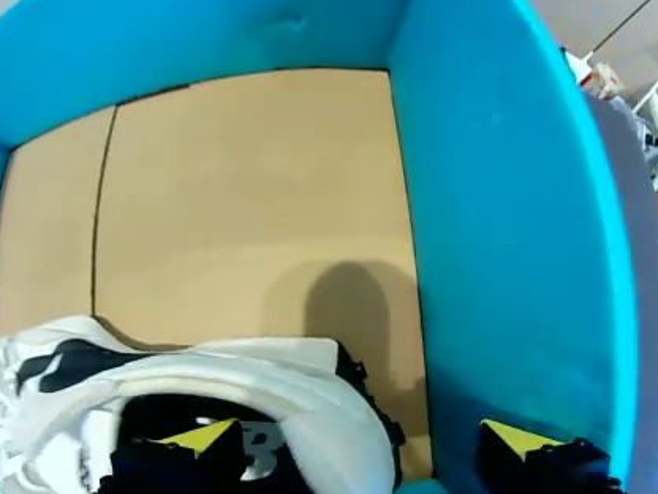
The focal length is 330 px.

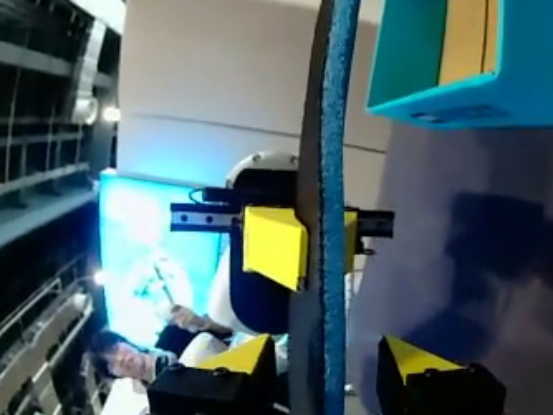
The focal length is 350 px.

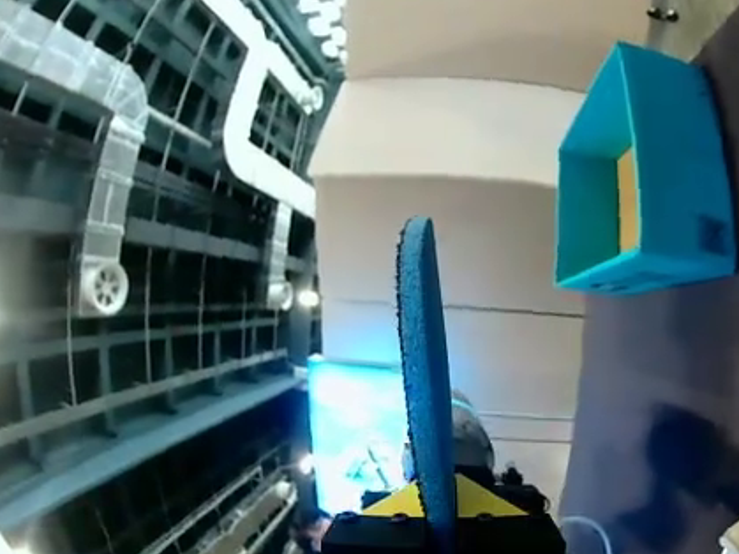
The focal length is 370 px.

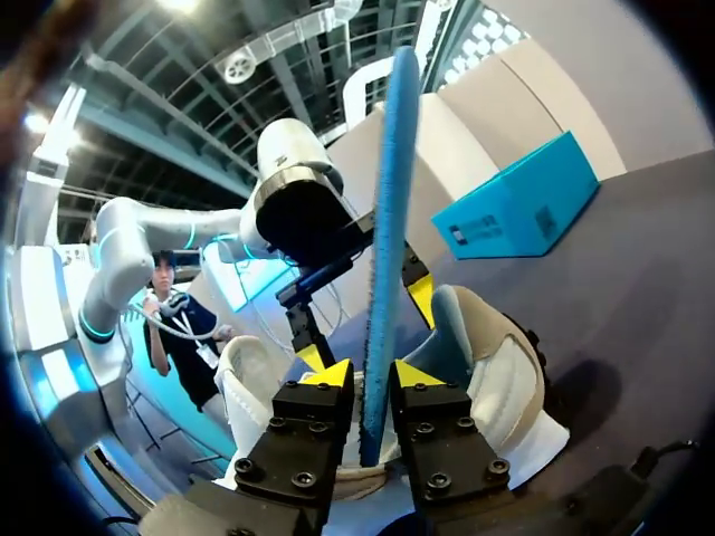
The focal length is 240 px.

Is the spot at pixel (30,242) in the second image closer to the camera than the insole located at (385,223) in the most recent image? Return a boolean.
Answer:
false
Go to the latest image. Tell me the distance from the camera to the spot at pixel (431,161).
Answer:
1.536 m
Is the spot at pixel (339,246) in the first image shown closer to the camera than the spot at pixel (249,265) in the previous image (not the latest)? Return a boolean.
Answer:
true
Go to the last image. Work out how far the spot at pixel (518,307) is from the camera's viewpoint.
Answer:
0.247 m
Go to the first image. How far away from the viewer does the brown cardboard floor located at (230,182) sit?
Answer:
0.199 m
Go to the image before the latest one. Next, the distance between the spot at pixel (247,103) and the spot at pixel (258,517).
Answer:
6.915 m
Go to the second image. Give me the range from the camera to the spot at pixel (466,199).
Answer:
0.475 m
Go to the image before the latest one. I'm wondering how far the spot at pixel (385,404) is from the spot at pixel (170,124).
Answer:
4.430 m
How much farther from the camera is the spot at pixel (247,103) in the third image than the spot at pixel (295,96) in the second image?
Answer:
3.117 m
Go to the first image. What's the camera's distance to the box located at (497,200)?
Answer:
0.106 m
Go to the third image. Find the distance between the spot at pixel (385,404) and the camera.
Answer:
1.712 m
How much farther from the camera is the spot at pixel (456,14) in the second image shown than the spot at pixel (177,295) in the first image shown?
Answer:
0.339 m
